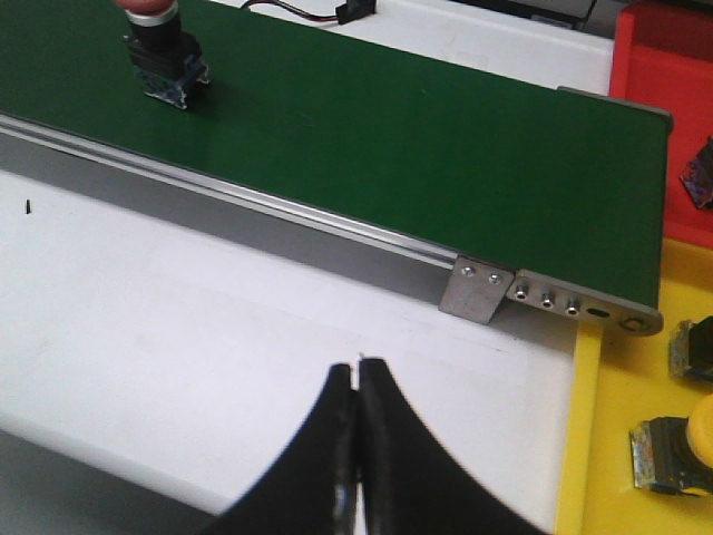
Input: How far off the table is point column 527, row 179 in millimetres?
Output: Its height is 68 millimetres.
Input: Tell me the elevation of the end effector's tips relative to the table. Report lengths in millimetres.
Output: I'd estimate 215 millimetres.
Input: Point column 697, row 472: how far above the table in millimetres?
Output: Its height is 44 millimetres.
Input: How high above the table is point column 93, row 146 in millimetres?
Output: Its height is 68 millimetres.
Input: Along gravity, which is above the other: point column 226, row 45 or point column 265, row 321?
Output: Point column 226, row 45 is higher.
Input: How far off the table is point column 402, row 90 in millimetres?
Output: Its height is 69 millimetres.
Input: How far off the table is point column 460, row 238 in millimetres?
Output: It's 68 millimetres up.
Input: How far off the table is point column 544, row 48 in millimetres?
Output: Its height is 0 millimetres.
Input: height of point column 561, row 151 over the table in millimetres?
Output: It's 68 millimetres up.
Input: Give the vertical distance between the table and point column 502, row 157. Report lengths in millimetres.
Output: It's 68 millimetres up.
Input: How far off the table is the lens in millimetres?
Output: It's 331 millimetres up.
